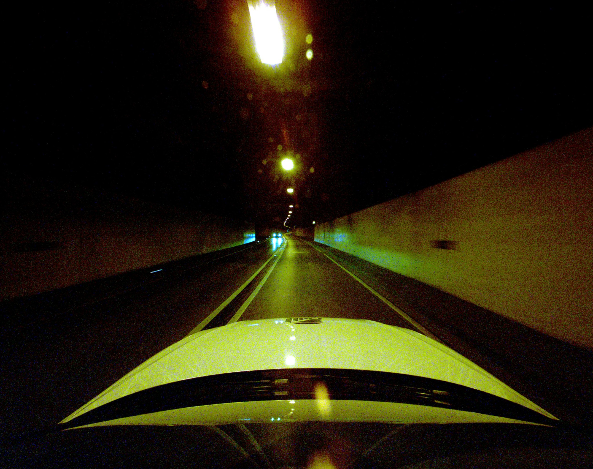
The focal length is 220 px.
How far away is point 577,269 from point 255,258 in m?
12.0

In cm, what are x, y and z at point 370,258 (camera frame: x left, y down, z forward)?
(-333, 119, 1058)

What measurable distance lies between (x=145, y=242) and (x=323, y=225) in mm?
20876

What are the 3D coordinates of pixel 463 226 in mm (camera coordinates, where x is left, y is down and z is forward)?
(-3410, -147, 4635)

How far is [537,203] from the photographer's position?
10.4 feet

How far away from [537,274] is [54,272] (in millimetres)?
9862

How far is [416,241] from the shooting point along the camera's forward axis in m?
6.61

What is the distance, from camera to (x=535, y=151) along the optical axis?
126 inches

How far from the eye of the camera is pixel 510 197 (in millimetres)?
3600

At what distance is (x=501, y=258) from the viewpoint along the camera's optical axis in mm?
3752

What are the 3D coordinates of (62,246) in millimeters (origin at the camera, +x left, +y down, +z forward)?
(6180, 354, 5759)

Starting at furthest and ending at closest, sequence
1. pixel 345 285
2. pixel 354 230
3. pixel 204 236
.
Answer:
pixel 204 236 > pixel 354 230 > pixel 345 285

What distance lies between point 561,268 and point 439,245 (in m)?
2.60

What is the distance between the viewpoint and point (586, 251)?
8.62 feet

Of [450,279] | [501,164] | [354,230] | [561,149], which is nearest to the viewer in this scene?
[561,149]

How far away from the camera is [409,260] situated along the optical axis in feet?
22.8

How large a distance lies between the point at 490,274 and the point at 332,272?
491 cm

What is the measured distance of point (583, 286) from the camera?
2653 millimetres

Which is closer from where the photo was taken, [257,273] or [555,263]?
[555,263]

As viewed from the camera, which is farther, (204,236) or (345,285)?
(204,236)

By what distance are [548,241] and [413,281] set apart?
3421mm

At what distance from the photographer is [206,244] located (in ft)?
49.7

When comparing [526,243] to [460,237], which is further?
[460,237]
